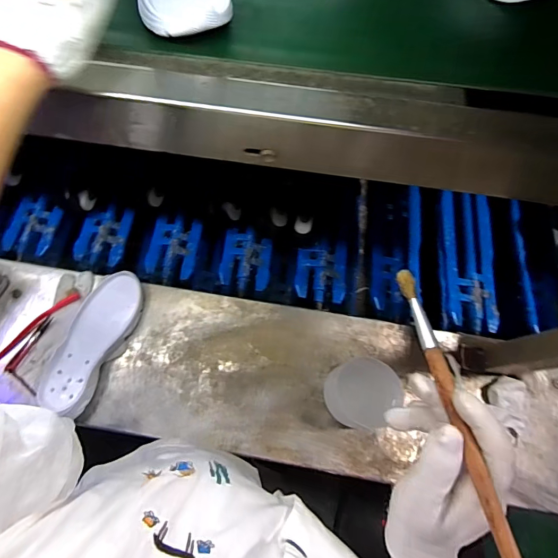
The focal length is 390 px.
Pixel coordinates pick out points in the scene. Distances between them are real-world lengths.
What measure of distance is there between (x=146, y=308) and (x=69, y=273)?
0.504 feet

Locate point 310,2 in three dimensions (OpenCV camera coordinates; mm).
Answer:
(32, -287, 395)

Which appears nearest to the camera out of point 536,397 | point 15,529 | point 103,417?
point 15,529

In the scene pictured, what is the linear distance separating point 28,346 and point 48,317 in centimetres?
5.4

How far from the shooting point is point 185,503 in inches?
10.86

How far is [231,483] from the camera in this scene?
1.072 feet

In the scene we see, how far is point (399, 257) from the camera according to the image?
2.583 feet

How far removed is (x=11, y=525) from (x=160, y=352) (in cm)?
44.7

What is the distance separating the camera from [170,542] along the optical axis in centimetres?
24.2

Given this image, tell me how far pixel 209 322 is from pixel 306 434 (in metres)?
0.229

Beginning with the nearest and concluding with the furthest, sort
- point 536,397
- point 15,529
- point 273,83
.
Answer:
point 15,529, point 273,83, point 536,397

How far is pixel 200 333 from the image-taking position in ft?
2.150

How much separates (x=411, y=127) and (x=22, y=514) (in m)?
0.385

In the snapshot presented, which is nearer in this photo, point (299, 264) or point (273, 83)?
point (273, 83)

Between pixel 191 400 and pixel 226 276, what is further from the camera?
pixel 226 276

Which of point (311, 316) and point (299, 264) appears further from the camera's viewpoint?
point (299, 264)

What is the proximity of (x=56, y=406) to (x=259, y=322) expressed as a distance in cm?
33.6

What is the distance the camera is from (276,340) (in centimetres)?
66.7

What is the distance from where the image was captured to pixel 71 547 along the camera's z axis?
7.91 inches

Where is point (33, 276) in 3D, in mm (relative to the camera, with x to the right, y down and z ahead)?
(-441, -4, 655)

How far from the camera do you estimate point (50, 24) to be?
258 mm

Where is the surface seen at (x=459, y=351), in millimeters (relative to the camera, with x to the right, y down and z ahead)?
(290, 116, 702)

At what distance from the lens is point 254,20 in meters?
0.391
